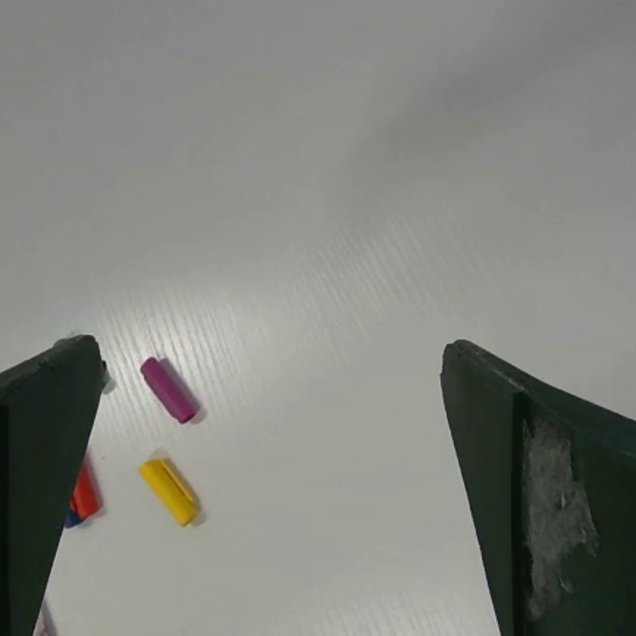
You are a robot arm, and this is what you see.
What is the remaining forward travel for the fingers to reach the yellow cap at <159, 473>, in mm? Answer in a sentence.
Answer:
Ignoring sideways offset, the yellow cap at <159, 473> is ahead of the fingertips along the gripper's pointing direction by 38mm.
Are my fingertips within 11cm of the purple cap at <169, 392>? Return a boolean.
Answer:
False
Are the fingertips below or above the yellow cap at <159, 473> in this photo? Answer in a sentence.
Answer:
In the photo, the fingertips are above the yellow cap at <159, 473>.
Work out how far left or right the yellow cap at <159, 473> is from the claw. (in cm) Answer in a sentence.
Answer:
The off-center distance of the yellow cap at <159, 473> from the gripper centerline is 7.2cm left.
